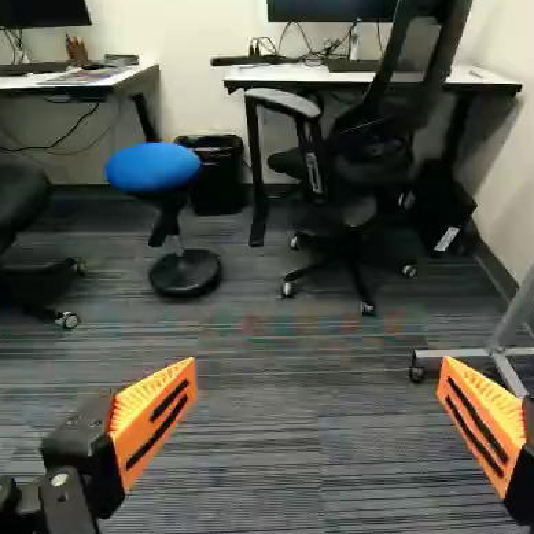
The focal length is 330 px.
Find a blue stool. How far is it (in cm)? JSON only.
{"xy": [157, 172], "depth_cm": 106.7}
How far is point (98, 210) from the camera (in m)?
2.044
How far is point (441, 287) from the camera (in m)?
1.538
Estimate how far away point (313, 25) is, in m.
1.565
